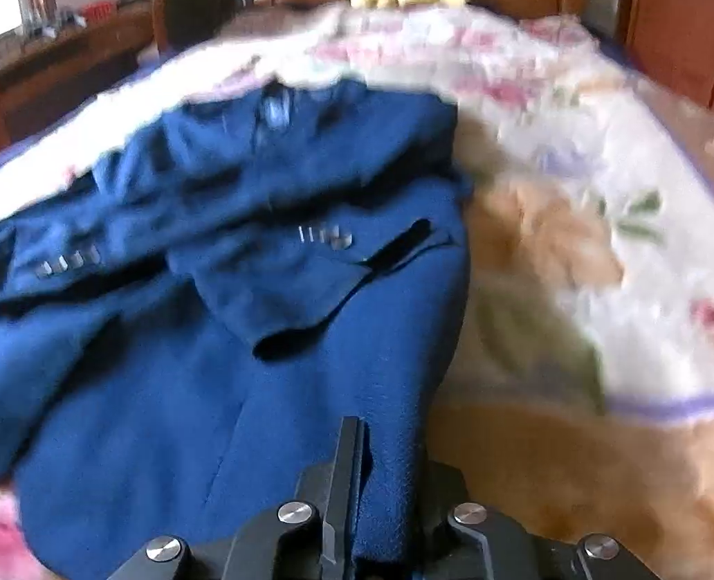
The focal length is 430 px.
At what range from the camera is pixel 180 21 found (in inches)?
47.34

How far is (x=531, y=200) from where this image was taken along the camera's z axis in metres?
0.376

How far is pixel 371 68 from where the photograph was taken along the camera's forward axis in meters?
0.786

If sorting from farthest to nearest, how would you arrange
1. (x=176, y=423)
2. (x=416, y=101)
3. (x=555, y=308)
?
(x=416, y=101) > (x=555, y=308) > (x=176, y=423)

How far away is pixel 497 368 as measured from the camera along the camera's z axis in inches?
9.12

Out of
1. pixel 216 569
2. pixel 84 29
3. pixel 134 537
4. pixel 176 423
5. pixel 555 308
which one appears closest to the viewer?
pixel 216 569

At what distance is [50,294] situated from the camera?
28.0 centimetres

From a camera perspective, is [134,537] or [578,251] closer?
[134,537]

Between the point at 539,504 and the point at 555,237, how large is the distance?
233 millimetres

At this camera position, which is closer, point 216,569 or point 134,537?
point 216,569

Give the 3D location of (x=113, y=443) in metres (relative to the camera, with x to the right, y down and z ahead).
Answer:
(-0.125, 0.075, 0.180)

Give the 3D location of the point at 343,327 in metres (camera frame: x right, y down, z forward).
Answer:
(-0.007, 0.020, 0.226)

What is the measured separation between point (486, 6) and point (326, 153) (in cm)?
151.6

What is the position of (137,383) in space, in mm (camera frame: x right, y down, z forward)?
(-125, 51, 214)

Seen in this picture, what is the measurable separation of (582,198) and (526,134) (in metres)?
0.166

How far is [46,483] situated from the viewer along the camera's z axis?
0.161 metres

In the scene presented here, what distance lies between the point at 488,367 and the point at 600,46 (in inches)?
55.62

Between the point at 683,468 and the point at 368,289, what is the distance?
0.210 meters

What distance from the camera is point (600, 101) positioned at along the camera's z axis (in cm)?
51.5

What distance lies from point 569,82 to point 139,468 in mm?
777

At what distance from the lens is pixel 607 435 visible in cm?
19.0

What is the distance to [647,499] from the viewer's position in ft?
0.519

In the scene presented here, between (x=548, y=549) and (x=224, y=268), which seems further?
(x=224, y=268)
